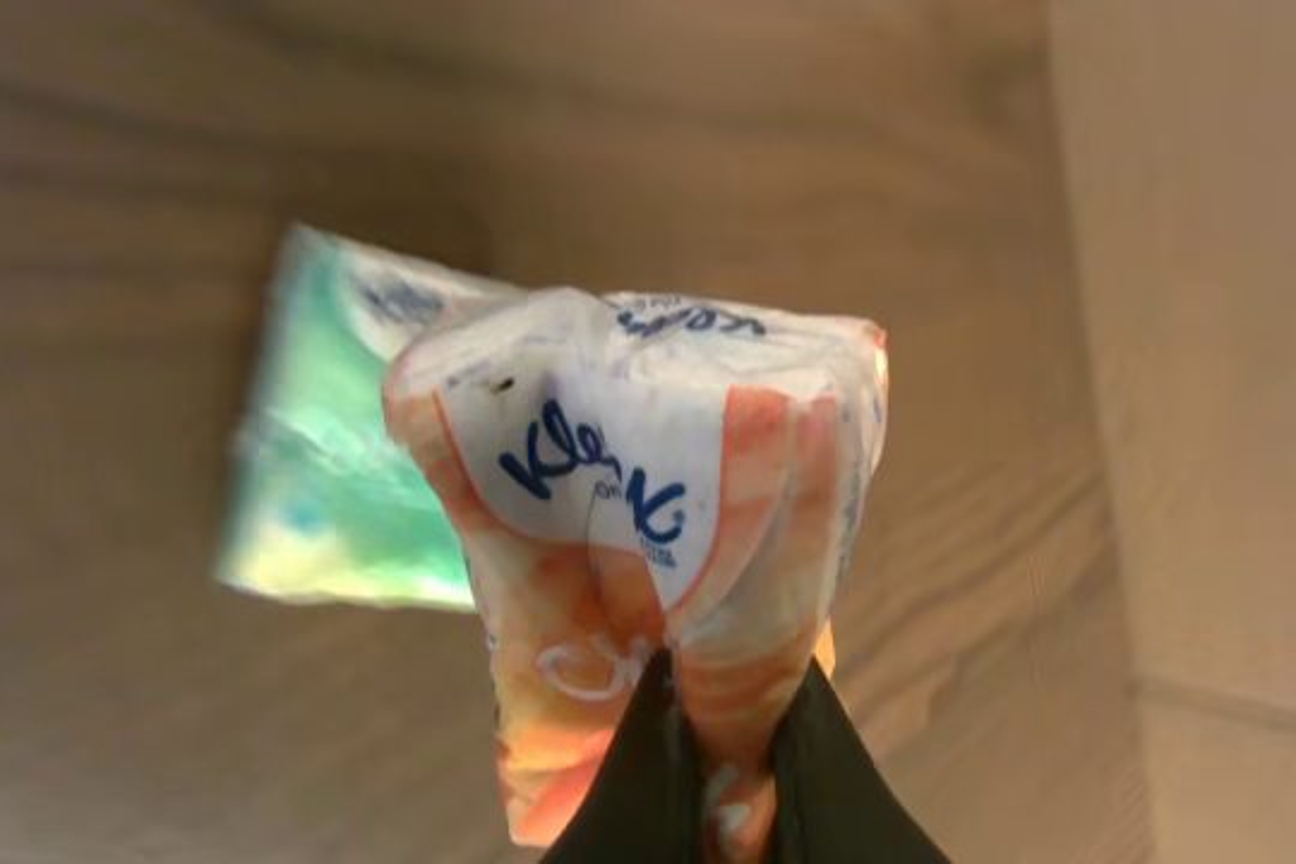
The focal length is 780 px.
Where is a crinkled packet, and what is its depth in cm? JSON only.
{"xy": [339, 524], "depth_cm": 18.0}
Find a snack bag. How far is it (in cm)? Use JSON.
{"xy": [642, 433], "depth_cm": 7.6}
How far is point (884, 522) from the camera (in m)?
0.32
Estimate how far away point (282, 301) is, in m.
0.18
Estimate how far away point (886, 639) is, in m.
0.32
